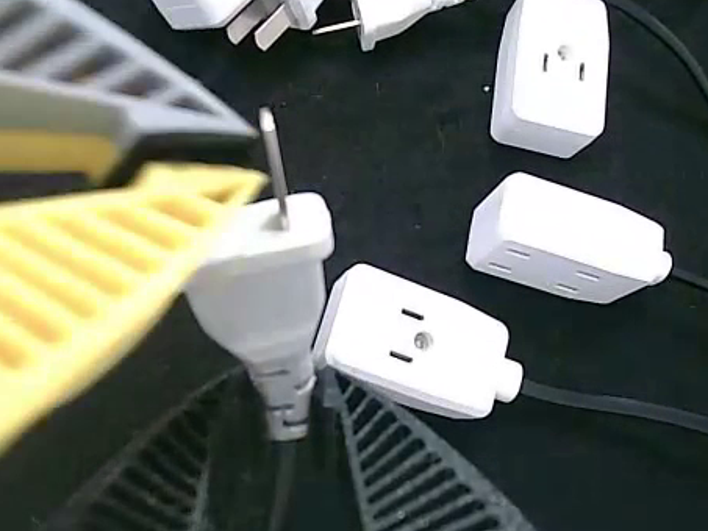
- depth reading for the white two-prong plug seen at (260, 283): 11 cm
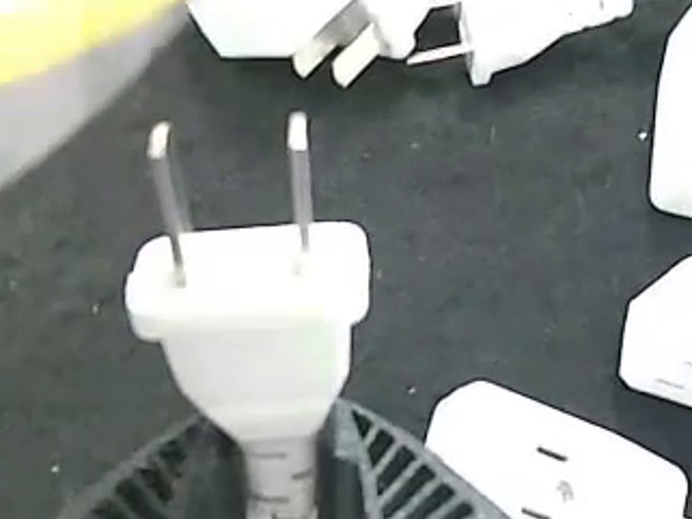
- depth reading for the point at (182, 321): 10 cm
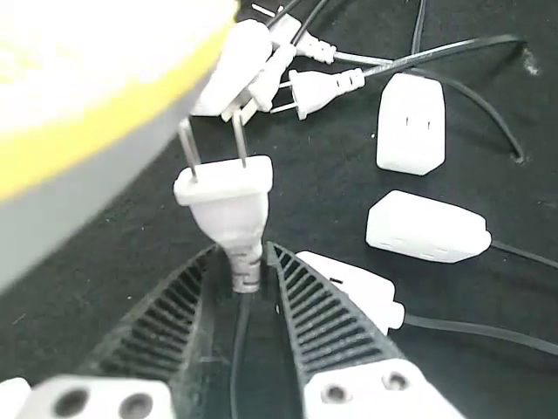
- depth reading for the white two-prong plug seen at (222, 196): 10 cm
